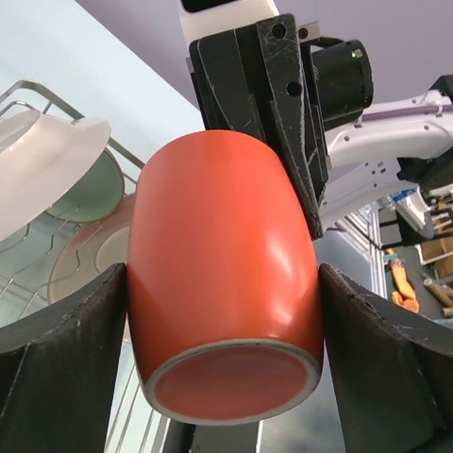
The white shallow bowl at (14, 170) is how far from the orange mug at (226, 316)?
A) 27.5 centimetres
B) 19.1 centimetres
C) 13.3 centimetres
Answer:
A
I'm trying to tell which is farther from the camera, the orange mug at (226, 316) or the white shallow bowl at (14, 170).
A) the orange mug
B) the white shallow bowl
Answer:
B
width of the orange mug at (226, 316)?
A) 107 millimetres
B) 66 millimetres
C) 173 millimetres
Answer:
B
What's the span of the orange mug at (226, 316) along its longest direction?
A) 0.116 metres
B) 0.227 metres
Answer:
A
